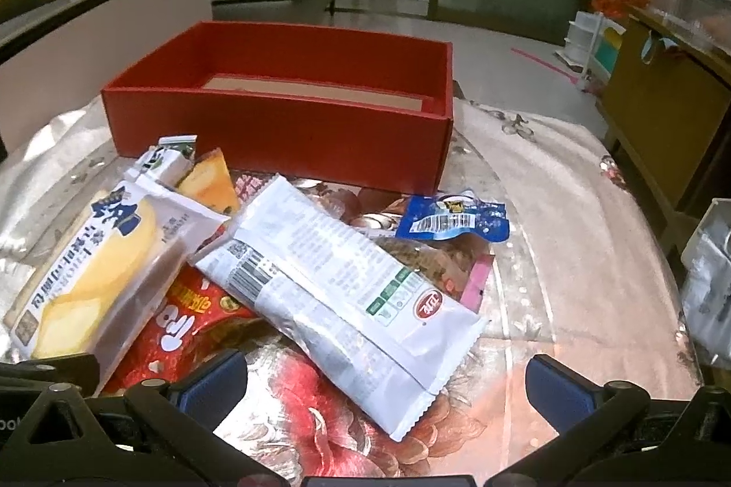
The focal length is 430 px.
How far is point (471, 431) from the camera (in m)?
0.205
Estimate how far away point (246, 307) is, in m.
0.208
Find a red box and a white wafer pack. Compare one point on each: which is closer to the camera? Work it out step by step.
Red box: at (324, 103), depth ≈ 27.8 cm
White wafer pack: at (382, 332), depth ≈ 19.1 cm
Depths: 19.1 < 27.8
Closer: white wafer pack
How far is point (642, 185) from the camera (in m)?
0.874
